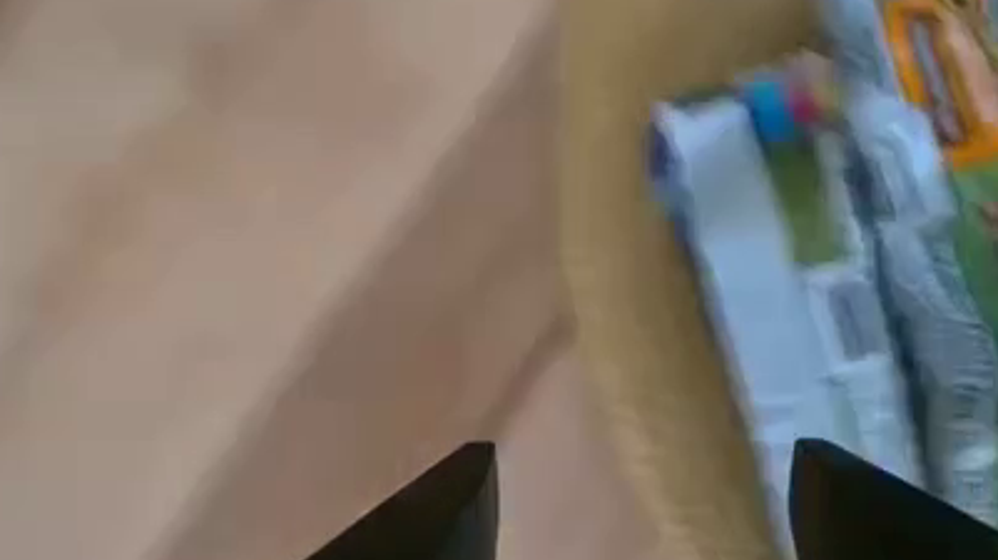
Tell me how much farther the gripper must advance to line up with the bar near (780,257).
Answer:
approx. 38 mm
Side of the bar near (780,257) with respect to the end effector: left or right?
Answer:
right
